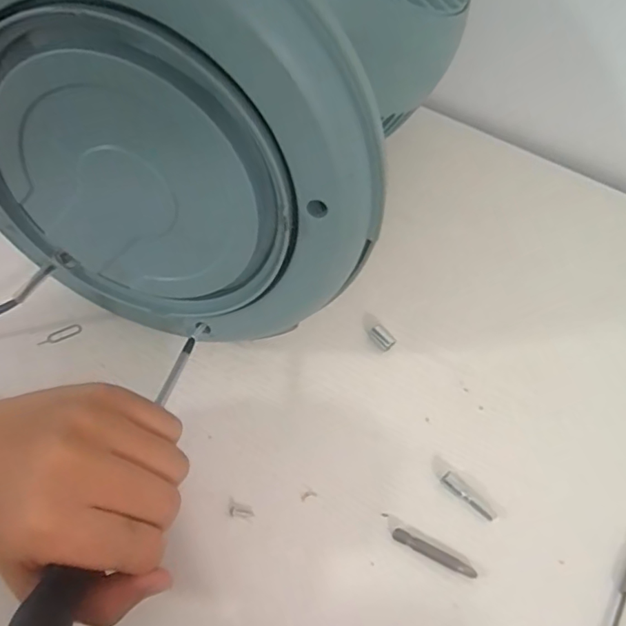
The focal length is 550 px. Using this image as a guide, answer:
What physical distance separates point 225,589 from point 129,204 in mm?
208

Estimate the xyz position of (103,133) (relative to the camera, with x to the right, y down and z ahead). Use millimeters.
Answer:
(-96, -82, 248)

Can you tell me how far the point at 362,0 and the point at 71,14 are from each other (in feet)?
0.494

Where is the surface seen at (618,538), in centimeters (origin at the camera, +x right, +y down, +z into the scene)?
(18.1, 13.4, 33.5)

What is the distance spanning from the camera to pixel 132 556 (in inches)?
9.17

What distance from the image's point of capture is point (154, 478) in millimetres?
252

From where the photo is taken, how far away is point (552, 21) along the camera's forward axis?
45.9 centimetres

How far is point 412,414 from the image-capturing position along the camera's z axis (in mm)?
365

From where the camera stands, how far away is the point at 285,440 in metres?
0.345

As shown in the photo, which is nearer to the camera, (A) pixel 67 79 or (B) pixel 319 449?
(A) pixel 67 79

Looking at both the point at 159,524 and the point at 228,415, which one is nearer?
the point at 159,524

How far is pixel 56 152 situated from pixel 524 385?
0.323m

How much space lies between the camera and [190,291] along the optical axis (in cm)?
31.2

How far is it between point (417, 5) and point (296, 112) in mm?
137

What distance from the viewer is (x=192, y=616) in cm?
28.2

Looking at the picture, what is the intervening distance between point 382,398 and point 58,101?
255 mm

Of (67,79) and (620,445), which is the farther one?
(620,445)

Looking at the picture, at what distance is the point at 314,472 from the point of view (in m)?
0.336

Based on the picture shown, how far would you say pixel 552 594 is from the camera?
0.313 m

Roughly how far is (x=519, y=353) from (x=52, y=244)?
1.040 ft

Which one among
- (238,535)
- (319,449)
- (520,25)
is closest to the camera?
(238,535)

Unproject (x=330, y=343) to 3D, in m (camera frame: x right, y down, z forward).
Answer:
(0.012, 0.022, 0.387)

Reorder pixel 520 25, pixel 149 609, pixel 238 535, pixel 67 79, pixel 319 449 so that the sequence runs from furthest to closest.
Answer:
pixel 520 25
pixel 319 449
pixel 238 535
pixel 149 609
pixel 67 79
